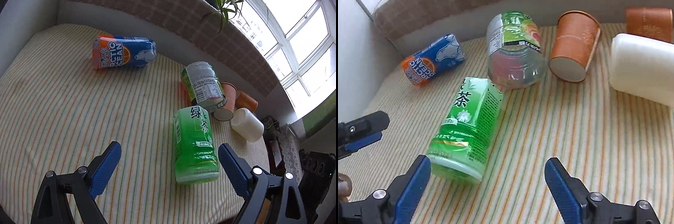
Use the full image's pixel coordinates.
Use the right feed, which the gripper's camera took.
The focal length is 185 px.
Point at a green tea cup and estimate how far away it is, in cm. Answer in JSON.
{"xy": [467, 125], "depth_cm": 19.1}
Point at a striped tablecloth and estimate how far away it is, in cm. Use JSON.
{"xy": [544, 155], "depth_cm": 19.3}
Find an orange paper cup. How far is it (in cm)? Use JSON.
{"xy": [574, 46], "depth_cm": 20.0}
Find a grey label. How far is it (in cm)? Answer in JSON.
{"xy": [495, 36], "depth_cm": 23.6}
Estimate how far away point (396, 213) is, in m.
0.06
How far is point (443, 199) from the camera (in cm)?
20.5
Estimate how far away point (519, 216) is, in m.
0.16
